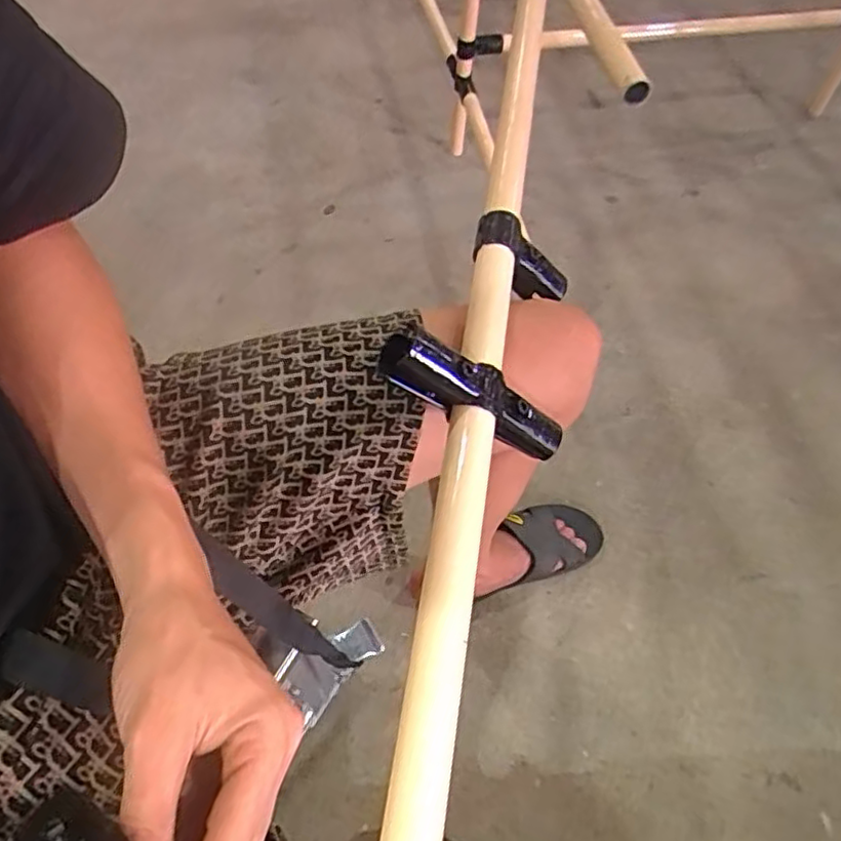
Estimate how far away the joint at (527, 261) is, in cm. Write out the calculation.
Edge pixels: (478, 223), (565, 294)
Actual size: about 8.4 cm
Size in pixels = sqrt((565 - 478)^2 + (294 - 223)^2) = 112 px
Focal length: about 670 px
Depth = focal length * actual size / size in pixels = 670 * 8.4 / 112 = 50.2 cm
